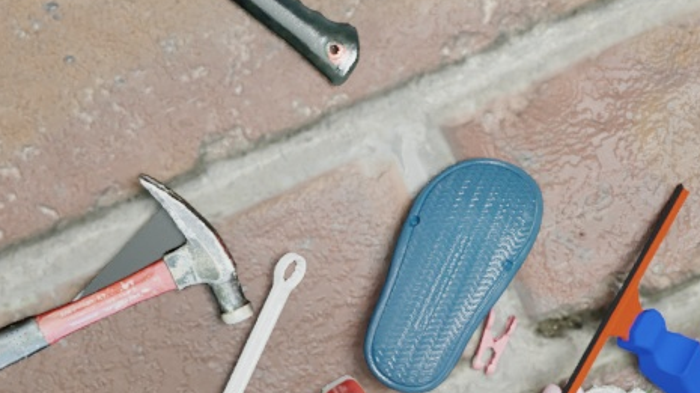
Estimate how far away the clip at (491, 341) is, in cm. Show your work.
Opposite edges: (511, 315), (486, 375)
Real span ~ 5.6 cm
Apparent span = sqrt((511 - 486)**2 + (375 - 315)**2) = 65 px
Focal length ~ 1380 px
Distance from the camera = focal length * real span / apparent span = 1380 * 5.6 / 65 = 118.9 cm
